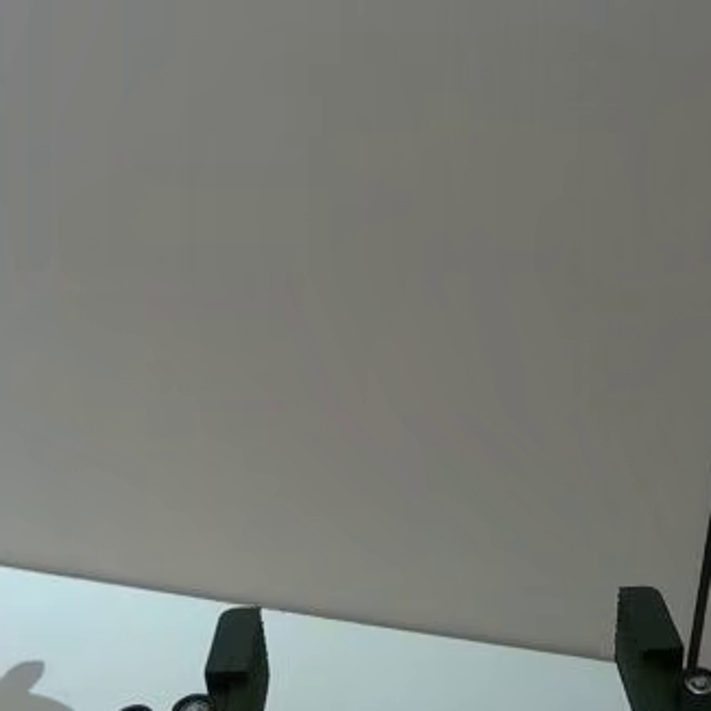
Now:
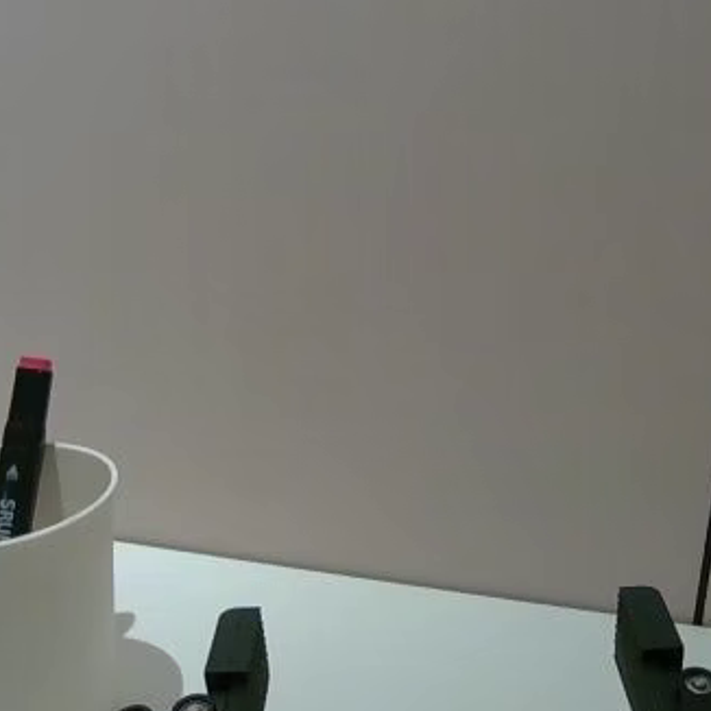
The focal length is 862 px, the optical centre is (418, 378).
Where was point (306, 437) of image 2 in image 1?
[240, 458]
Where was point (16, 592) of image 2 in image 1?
out of view
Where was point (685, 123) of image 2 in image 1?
[677, 97]
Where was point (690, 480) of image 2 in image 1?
[678, 514]
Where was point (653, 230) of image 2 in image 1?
[637, 225]
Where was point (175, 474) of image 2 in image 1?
[95, 497]
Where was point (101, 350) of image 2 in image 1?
[6, 356]
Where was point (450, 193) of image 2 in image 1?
[399, 179]
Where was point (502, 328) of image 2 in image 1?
[461, 337]
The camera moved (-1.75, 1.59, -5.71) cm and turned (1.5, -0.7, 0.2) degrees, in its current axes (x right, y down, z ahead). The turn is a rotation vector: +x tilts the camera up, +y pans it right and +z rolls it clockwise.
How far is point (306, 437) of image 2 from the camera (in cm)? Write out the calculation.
In image 1: (240, 458)
Lens distortion: small
Corrected for the turn = (240, 458) rotated by (-1.5, 0.7, -0.2) degrees = (251, 481)
Disparity in x = 251 - 306 = -55 px
Pixels from centre = 251 - 418 = -167 px
Depth = (focal length * move right - pixels from centre * move ahead) / disparity = (862 * (-1.75) - (-167) * (-5.71)) / (-55) = (-1508.5 - 953.57) / (-55) = -2462.07 / (-55) = 44.8 cm
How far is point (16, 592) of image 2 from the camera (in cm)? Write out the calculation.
In image 1: out of view, so can't triangulate
Depth ≈ 29.4 cm
